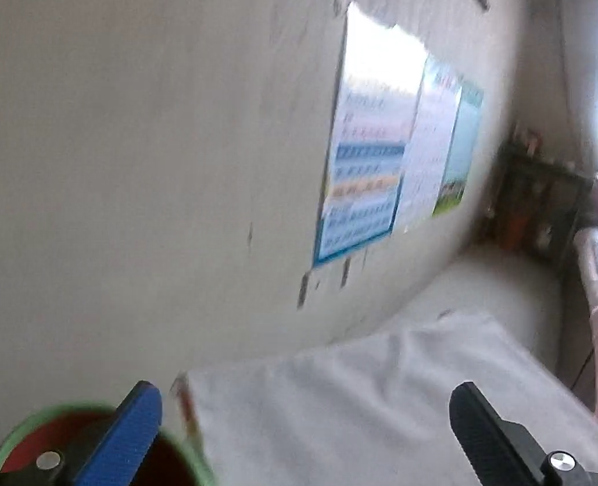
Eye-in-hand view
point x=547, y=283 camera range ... 185.4 centimeters
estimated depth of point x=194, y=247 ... 53.4 centimeters
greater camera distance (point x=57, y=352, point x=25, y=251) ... point x=57, y=352
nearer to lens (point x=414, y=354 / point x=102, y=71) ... point x=102, y=71
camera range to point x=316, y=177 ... 70.7 centimeters
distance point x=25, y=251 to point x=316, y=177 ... 53.4 centimeters
